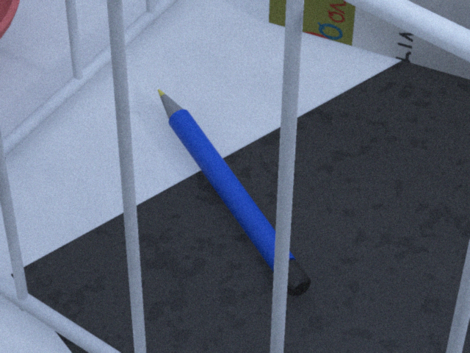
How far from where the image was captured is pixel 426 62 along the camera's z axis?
59.4cm

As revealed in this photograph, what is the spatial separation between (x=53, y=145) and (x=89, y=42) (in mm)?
58

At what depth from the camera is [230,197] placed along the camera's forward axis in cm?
54.2

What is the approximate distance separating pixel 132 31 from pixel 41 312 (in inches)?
5.57

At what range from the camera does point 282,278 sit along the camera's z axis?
0.40 m

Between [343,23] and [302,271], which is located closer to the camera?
[302,271]

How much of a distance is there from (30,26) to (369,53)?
5.53 inches

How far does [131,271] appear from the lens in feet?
1.47

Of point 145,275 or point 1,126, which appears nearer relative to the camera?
point 145,275

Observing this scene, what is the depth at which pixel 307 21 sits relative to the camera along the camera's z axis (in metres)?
0.60

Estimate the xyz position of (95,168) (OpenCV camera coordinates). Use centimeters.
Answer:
(-5.3, -0.3, 56.2)

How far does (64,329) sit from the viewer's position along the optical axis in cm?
50.6

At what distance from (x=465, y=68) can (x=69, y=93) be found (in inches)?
6.20

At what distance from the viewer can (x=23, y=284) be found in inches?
19.98

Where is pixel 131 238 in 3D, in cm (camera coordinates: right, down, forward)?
(-3.1, 1.8, 43.6)

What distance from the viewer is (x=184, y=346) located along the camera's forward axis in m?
0.51
